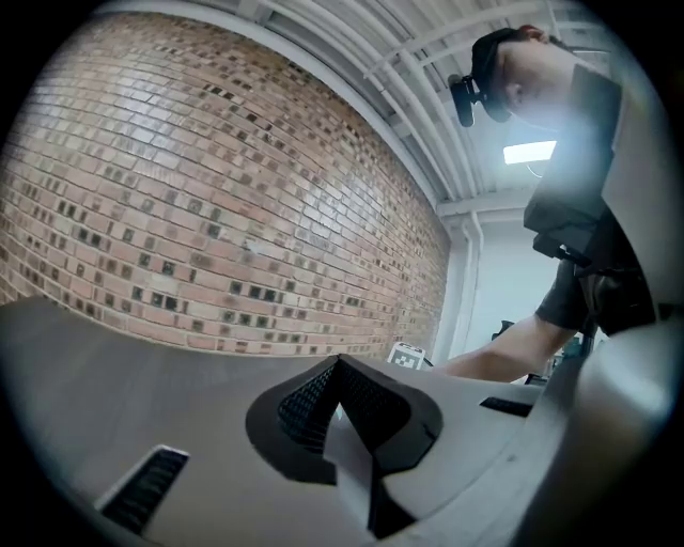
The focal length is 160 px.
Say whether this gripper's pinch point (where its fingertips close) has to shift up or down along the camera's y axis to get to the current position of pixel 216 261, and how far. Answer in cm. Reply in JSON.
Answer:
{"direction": "up", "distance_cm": 8.6}

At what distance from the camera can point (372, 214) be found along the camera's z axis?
107.0 cm

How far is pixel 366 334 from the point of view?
1.083 metres

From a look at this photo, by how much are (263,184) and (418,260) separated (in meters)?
1.496

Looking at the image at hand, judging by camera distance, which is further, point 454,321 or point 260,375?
point 454,321

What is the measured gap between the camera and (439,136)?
3.393 ft

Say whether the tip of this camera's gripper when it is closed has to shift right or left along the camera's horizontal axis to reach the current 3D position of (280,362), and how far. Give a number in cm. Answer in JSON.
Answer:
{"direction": "left", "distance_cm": 25.2}

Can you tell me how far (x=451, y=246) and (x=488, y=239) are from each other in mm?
606

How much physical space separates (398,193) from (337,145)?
68.5 centimetres

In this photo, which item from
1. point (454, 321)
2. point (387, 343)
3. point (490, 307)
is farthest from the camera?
point (454, 321)

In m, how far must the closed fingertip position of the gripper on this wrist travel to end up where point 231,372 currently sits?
0.520

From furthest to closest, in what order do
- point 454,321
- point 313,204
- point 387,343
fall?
point 454,321 > point 387,343 > point 313,204

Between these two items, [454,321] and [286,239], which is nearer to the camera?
[286,239]

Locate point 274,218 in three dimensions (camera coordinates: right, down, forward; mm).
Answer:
(-297, -224, 657)

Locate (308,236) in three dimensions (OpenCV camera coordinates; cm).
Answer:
(-16.6, -16.2, 77.0)

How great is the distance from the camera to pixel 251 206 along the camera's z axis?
59.1 cm

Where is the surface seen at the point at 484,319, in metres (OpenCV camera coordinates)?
(1.852, 0.656, 1.649)

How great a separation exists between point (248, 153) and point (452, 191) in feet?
6.989

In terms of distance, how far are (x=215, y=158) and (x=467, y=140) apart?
226.7 centimetres

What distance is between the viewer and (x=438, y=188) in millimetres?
1892

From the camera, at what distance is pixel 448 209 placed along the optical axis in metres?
1.822

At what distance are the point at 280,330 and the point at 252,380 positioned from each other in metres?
0.307

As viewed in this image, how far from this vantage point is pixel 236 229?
563 millimetres

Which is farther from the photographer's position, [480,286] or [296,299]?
[480,286]

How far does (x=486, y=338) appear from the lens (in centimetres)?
156.0

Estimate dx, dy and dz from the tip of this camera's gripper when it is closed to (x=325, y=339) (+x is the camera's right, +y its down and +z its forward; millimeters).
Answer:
(-102, 338, 751)

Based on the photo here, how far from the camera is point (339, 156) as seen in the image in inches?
34.09
